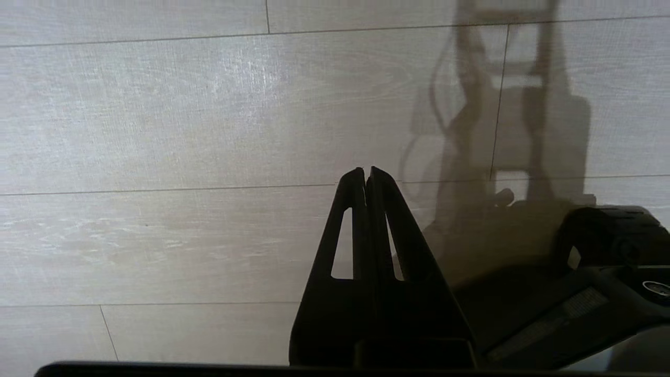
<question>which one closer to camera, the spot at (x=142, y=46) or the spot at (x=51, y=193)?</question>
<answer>The spot at (x=142, y=46), it seems.</answer>
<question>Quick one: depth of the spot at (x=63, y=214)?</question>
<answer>Roughly 50.7 cm.</answer>
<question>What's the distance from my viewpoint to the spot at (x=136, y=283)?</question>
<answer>Looks like 54.4 cm.</answer>
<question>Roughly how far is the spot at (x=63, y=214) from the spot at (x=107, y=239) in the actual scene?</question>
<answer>That's roughly 7.2 cm.</answer>
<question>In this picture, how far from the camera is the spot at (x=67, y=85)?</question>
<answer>44.1 cm.</answer>
